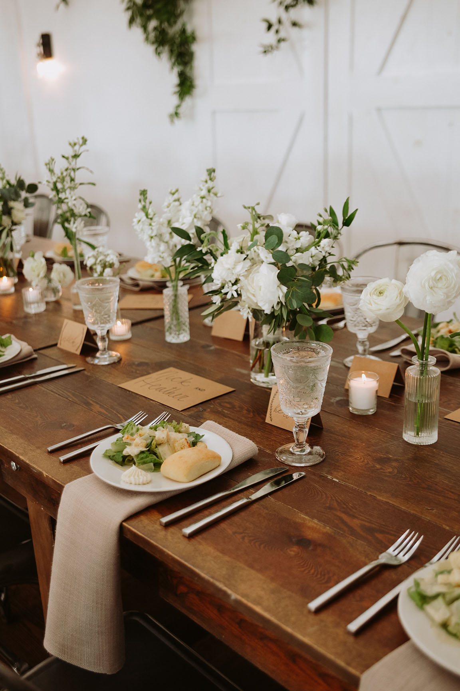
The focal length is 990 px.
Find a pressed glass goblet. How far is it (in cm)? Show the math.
Location: (301, 393)
Opposite edges: (300, 465), (301, 340)
Apparent size = √((301 - 300)² + (465 - 340)²) = 125 px
Real size ≈ 17.6 cm
Depth = focal length · real size / apparent size = 990 · 17.6 / 125 = 139.4 cm
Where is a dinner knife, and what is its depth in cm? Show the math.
Location: (221, 495)
Opposite edges: (160, 522), (284, 466)
Apparent size = √((284 - 160)² + (522 - 466)²) = 136 px
Real size ≈ 18.1 cm
Depth = focal length · real size / apparent size = 990 · 18.1 / 136 = 131.8 cm
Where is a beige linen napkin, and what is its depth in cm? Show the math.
Location: (99, 565)
Opposite edges: (56, 656), (209, 420)
Apparent size = √((209 - 56)² + (656 - 420)²) = 281 px
Real size ≈ 37.3 cm
Depth = focal length · real size / apparent size = 990 · 37.3 / 281 = 131.4 cm
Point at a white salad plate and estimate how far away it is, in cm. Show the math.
Location: (157, 478)
Opposite edges: (92, 471), (230, 459)
Apparent size = √((230 - 92)² + (471 - 459)²) = 139 px
Real size ≈ 19.0 cm
Depth = focal length · real size / apparent size = 990 · 19.0 / 139 = 135.3 cm
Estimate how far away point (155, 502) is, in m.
1.31
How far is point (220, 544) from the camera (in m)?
1.23
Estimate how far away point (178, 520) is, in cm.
128.5
